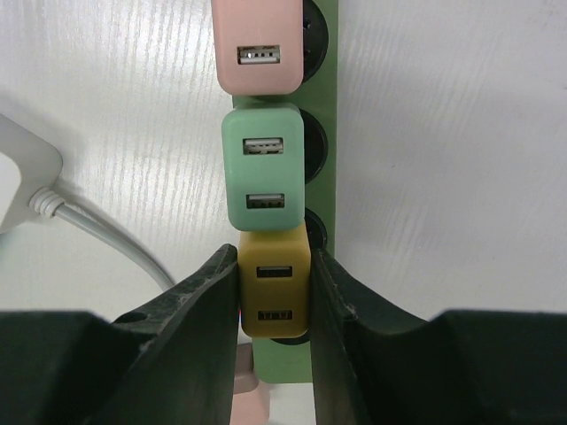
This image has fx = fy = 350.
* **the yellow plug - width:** 2.4 cm
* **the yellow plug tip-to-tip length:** 4.0 cm
